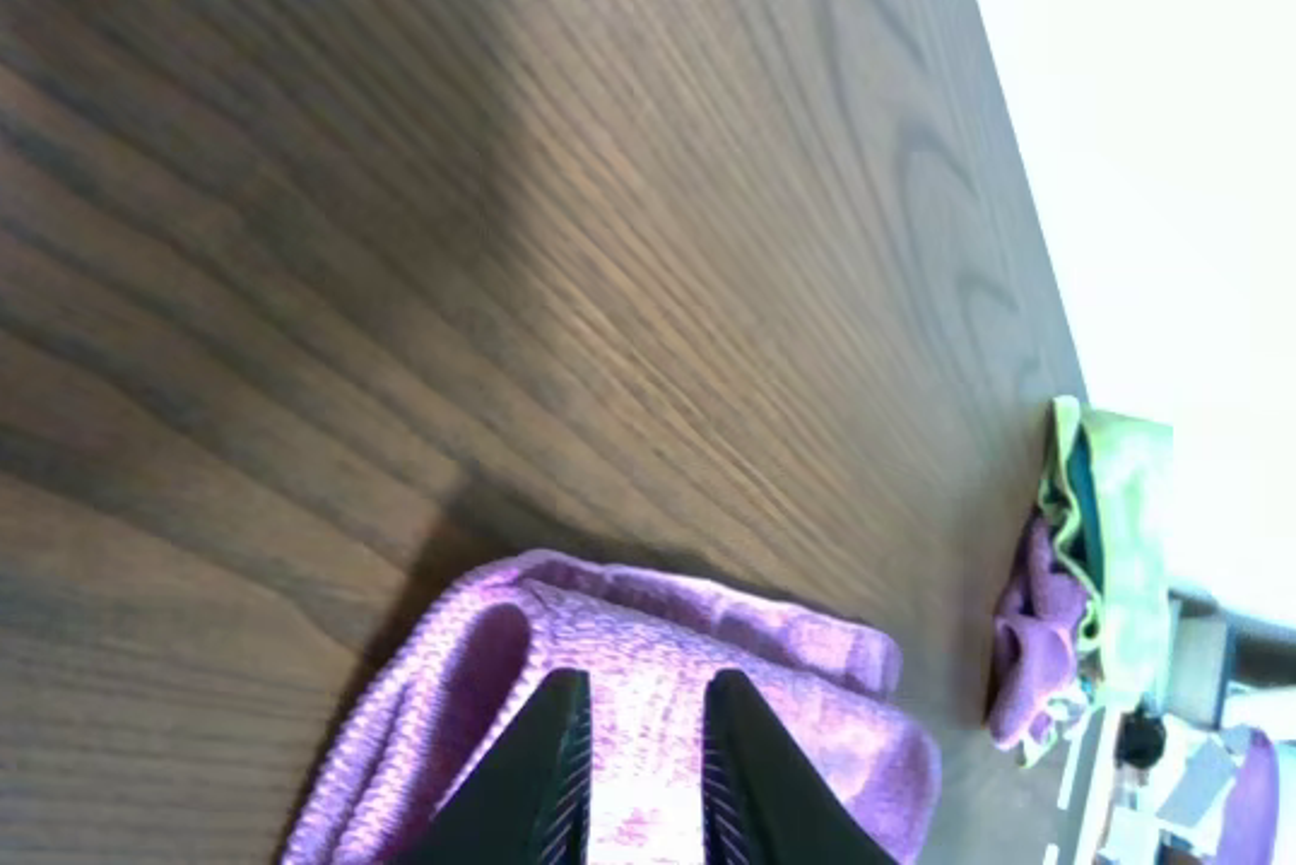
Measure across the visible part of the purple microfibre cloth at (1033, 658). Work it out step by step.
Real size: about 13.5 cm
Edges: (1021, 741), (1050, 546)
Apparent size = sqrt((1050 - 1021)^2 + (741 - 546)^2) = 197 px
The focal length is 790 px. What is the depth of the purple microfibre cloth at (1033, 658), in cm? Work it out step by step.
Distance from the camera = focal length * real size / apparent size = 790 * 13.5 / 197 = 54.1 cm
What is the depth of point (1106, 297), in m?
0.581
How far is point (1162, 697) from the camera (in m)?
1.184
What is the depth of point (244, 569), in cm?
13.5
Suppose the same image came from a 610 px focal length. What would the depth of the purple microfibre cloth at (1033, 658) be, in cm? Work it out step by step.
Distance from the camera = focal length * real size / apparent size = 610 * 13.5 / 197 = 41.8 cm
